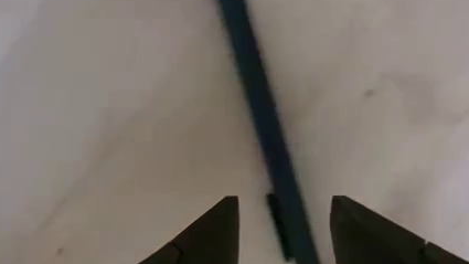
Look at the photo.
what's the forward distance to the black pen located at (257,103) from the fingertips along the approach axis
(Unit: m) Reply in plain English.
Looking down the gripper's axis, the fingertips are behind the black pen located at (257,103) by 0.04 m.
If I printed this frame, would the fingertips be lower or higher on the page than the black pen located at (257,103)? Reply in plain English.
In the frame, the fingertips appear lower than the black pen located at (257,103).
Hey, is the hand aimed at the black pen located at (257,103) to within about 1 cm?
no
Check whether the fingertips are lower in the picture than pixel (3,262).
No.
